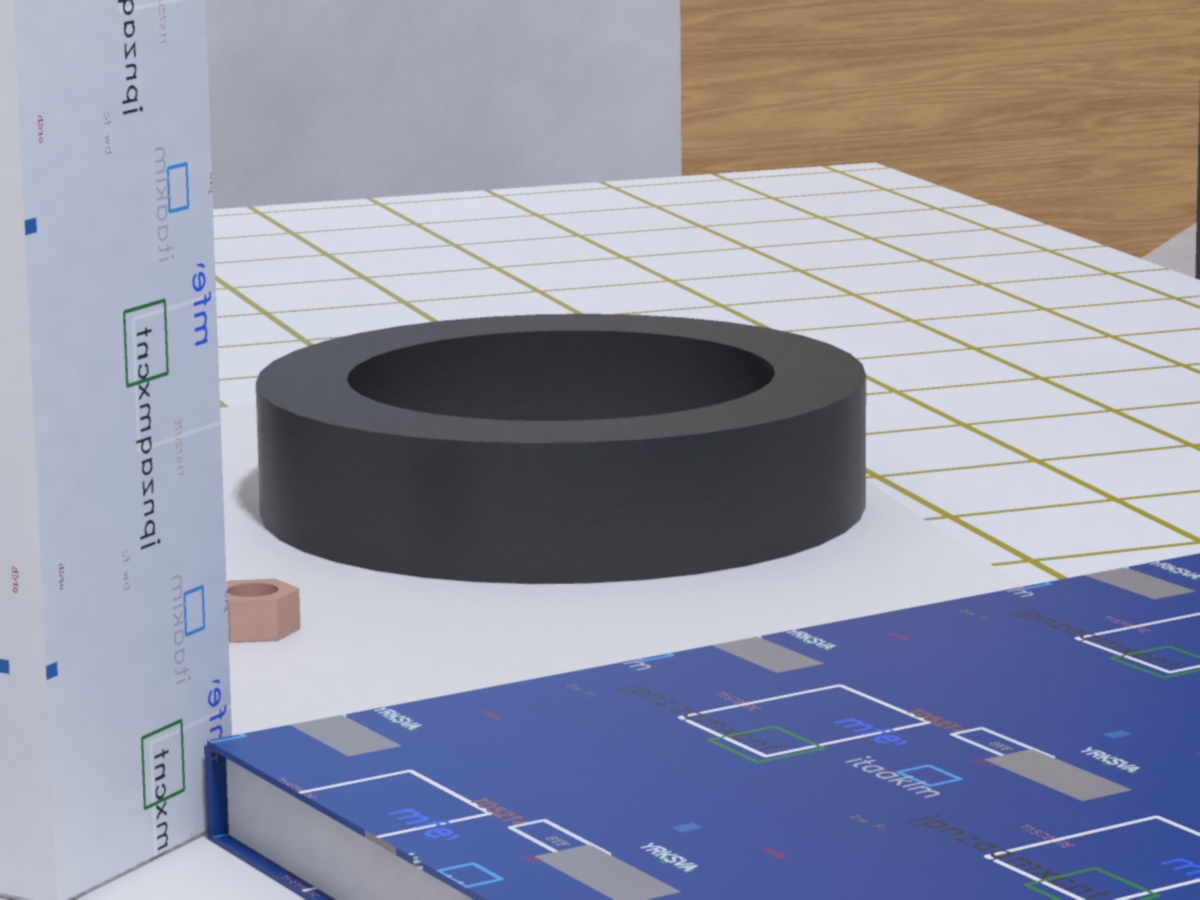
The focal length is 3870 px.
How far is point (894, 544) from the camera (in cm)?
66.3
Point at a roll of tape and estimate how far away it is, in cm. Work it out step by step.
Location: (561, 474)
Opposite edges: (258, 448), (865, 448)
Size in pixels = 865 − 258 = 607 px
Actual size ≈ 10.6 cm
Depth = focal length × actual size / size in pixels = 3870 × 10.6 / 607 = 67.6 cm
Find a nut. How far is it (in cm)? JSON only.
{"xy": [262, 610], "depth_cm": 60.8}
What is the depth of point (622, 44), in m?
1.239
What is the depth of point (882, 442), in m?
0.746
